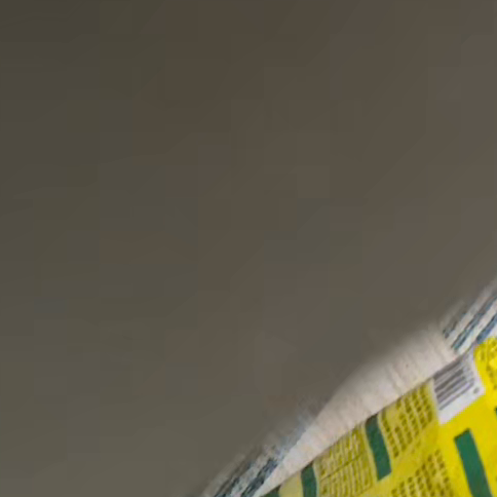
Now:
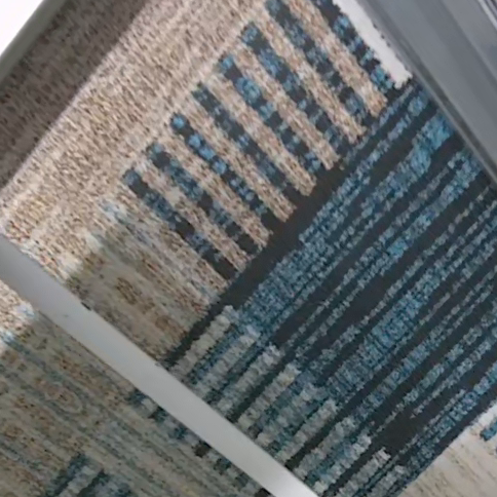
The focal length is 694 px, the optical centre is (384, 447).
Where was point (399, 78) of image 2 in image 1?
out of view
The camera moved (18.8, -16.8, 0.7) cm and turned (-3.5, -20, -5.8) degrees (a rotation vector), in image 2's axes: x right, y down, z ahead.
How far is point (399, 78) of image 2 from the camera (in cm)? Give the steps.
Match in image 1: out of view, so can't triangulate
Estimated depth ≈ 30.7 cm
